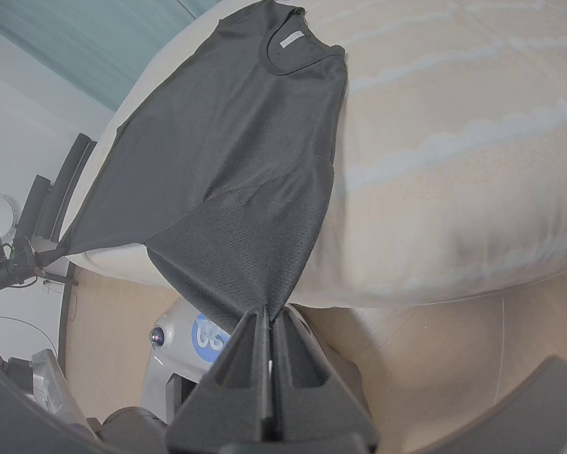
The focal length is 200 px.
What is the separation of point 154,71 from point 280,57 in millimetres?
826

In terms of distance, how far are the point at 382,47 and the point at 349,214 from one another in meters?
0.160

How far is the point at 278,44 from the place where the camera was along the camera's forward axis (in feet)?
0.662

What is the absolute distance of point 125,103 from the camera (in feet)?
2.327

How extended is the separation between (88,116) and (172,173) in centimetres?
273.5

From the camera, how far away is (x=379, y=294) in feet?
0.409

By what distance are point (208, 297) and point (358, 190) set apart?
11.4cm

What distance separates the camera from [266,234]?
12.2 centimetres

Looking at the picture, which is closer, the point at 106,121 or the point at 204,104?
the point at 204,104

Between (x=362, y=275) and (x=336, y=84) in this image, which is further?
(x=336, y=84)

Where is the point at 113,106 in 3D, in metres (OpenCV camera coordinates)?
(-2.092, -1.443, 1.741)

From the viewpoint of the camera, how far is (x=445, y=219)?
0.094 meters

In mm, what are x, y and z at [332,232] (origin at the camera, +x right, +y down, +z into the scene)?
(29, 4, 119)

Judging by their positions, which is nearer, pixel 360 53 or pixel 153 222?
pixel 360 53

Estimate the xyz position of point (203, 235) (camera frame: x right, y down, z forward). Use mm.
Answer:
(-59, 7, 144)

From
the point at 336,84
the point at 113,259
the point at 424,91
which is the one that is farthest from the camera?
the point at 113,259

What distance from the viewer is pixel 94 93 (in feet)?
4.835

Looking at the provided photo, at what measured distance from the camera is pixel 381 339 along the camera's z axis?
1.405 ft

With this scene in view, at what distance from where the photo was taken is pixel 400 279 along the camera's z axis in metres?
0.112

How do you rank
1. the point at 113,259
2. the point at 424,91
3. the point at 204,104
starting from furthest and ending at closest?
1. the point at 113,259
2. the point at 204,104
3. the point at 424,91

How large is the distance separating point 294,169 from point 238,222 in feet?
0.170

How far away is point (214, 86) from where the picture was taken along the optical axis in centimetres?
23.3

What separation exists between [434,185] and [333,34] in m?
0.203
